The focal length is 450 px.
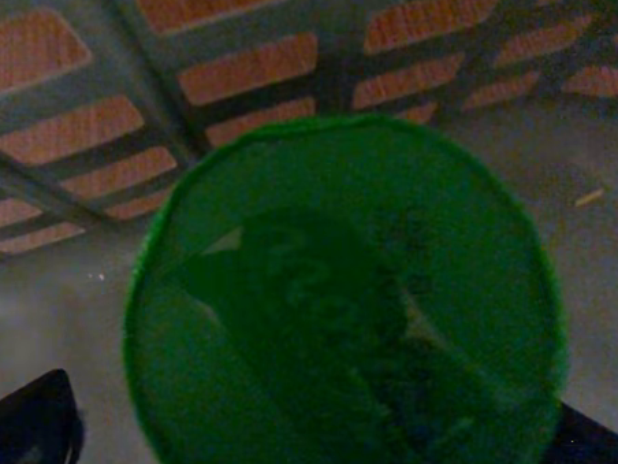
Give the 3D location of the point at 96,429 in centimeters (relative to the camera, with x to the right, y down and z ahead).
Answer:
(-7.0, 6.5, 14.0)

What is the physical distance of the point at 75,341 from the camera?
0.14m

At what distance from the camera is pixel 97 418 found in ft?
0.46

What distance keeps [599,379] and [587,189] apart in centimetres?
6.2

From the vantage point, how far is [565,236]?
0.15m

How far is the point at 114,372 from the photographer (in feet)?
0.47

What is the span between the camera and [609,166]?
0.497 ft

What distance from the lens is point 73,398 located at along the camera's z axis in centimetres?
9.2

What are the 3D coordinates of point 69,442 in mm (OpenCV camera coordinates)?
(-51, 45, 91)

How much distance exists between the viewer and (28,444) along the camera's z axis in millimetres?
75

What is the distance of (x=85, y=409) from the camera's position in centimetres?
14.1

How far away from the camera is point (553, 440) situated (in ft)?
0.23

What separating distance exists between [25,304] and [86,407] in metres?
0.04

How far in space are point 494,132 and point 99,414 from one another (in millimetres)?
161

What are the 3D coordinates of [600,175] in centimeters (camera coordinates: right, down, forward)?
(9.6, -1.8, 15.2)
